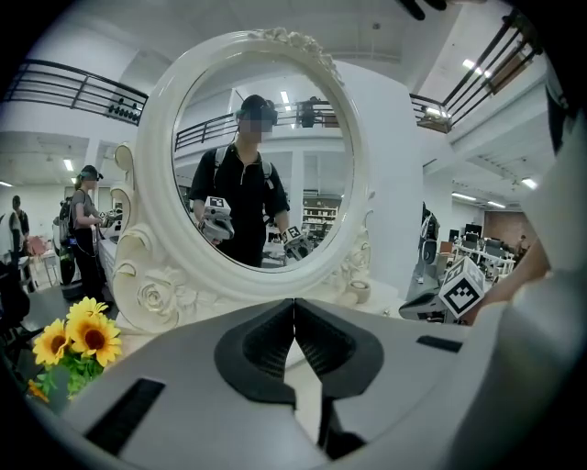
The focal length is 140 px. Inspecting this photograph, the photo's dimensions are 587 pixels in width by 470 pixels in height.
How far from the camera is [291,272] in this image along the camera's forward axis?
0.30 m

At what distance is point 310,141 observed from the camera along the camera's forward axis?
2.52m

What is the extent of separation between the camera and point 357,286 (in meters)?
0.35

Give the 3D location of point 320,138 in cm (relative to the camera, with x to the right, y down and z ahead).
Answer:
(55.1, -195.5, 248.6)

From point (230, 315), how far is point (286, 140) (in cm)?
316.0

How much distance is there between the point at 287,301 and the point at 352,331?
2.14 inches

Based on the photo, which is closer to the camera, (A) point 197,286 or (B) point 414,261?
(A) point 197,286

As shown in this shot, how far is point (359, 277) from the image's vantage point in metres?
0.45

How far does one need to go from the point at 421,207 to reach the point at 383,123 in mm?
514

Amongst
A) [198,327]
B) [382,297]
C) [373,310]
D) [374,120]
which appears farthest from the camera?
[374,120]

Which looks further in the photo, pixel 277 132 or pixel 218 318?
pixel 277 132

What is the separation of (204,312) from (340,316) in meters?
0.25

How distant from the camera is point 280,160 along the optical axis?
106.70 inches

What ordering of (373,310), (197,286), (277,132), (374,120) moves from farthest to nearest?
(277,132) > (374,120) > (373,310) > (197,286)

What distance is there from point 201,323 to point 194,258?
5.82 inches

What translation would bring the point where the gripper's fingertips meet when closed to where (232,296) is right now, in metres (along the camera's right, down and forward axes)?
(-0.115, 0.057, 0.110)

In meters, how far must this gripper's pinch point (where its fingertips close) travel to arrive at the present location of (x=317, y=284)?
0.23

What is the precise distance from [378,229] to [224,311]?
710 millimetres

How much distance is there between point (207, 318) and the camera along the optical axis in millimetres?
206

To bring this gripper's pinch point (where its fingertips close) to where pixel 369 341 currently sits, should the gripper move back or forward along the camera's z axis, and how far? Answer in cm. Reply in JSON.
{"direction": "back", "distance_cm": 6.1}

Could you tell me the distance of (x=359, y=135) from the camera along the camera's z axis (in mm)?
344

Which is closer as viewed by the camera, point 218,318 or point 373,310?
point 218,318

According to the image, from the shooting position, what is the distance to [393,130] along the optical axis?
22.19 inches

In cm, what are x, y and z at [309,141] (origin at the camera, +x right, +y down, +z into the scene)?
(32.4, -187.1, 251.6)

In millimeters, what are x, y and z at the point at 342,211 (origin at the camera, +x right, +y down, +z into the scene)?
(149, -66, 404)

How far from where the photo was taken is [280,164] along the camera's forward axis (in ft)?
8.96

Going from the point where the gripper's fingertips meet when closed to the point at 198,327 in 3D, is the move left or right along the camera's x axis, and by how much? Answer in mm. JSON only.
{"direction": "left", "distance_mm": 62}
